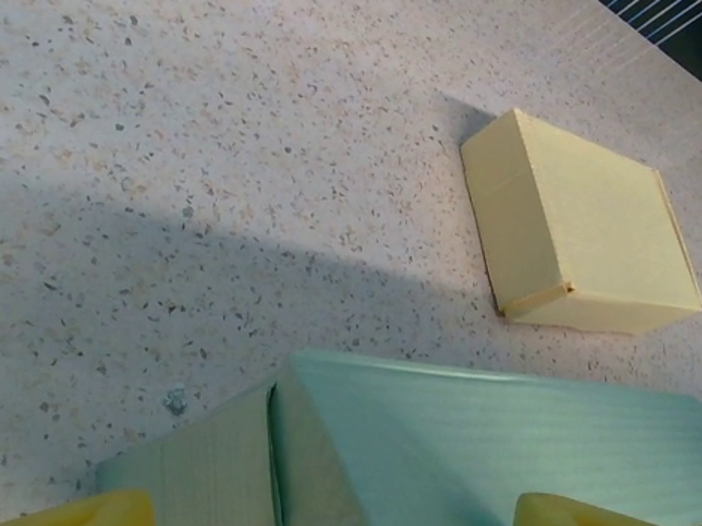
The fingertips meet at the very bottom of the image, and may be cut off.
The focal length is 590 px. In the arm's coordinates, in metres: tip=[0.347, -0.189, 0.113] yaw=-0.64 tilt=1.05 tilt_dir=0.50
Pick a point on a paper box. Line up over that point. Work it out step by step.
Paper box: at (339, 505)
Spot straight below the gripper: (331, 523)
Error right in the image ≈ -0.004 m
Error up in the image ≈ 0.002 m
Image right, in the arm's axes = (cos(yaw), sin(yaw)) = (cos(-0.64), sin(-0.64)) = (0.802, -0.597)
Image up, in the arm's axes = (-sin(yaw), cos(yaw)) = (0.597, 0.802)
Move = error right × image right + error up × image up = -0.004 × (0.802, -0.597) + 0.002 × (0.597, 0.802) = (-0.002, 0.004) m
New position = tip + move = (0.347, -0.189) + (-0.002, 0.004) = (0.345, -0.185) m
Distance to move = √((-0.002)² + 0.004²) = 0.004 m
Lined up before moving (within 0.02 m)? 0.004 < 0.02, so yes
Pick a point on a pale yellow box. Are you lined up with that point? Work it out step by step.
Pale yellow box: at (584, 251)
Spot straight below the gripper: (331, 523)
Error right in the image ≈ 0.196 m
Error up in the image ≈ 0.144 m
Image right, in the arm's axes = (cos(yaw), sin(yaw)) = (cos(-0.64), sin(-0.64)) = (0.802, -0.597)
Image up, in the arm's axes = (-sin(yaw), cos(yaw)) = (0.597, 0.802)
Move = error right × image right + error up × image up = 0.196 × (0.802, -0.597) + 0.144 × (0.597, 0.802) = (0.243, -0.002) m
New position = tip + move = (0.347, -0.189) + (0.243, -0.002) = (0.590, -0.191) m
Distance to move = √(0.243² + (-0.002)²) = 0.243 m
Lined up (within 0.02 m)? 0.243 ≥ 0.02, so no
